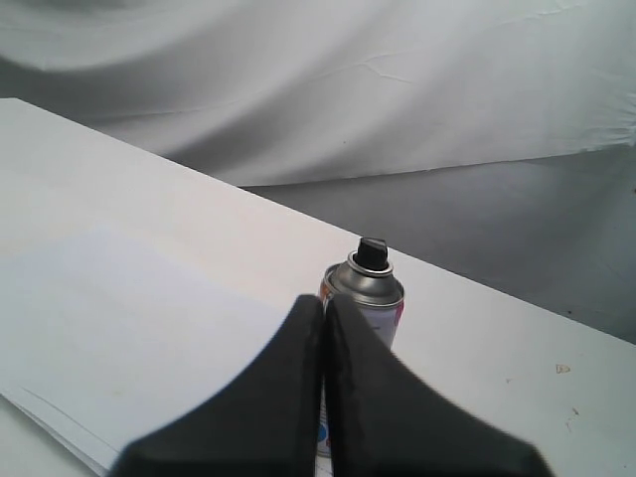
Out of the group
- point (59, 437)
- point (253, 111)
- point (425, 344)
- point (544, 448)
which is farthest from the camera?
point (253, 111)

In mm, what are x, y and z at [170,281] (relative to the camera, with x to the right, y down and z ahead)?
(-161, 68, 538)

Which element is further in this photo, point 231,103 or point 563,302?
point 231,103

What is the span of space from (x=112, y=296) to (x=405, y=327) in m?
0.31

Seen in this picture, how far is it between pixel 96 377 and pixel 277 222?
38.8 cm

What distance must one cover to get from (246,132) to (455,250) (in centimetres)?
50.9

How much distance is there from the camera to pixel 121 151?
2.947 feet

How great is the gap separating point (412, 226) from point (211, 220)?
1.476ft

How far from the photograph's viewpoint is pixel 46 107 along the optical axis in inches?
52.57

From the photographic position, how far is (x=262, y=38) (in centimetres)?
101.5

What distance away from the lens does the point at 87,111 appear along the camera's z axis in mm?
1278

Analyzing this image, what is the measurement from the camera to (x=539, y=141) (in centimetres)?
84.5

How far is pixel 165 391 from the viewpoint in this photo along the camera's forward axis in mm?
394

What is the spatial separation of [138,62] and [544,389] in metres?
1.07

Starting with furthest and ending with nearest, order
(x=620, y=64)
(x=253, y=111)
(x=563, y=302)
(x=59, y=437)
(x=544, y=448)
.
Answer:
(x=253, y=111), (x=563, y=302), (x=620, y=64), (x=544, y=448), (x=59, y=437)

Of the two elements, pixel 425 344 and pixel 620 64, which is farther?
pixel 620 64

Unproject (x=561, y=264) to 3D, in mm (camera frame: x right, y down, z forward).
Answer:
(441, 82, 890)

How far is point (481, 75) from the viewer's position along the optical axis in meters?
0.86

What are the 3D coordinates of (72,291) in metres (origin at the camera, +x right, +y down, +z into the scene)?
(-0.243, 0.072, 0.490)

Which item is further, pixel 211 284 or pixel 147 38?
pixel 147 38

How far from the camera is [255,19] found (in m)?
1.01

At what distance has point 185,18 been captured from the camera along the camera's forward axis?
3.547ft

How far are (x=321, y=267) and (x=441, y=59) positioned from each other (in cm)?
47.7
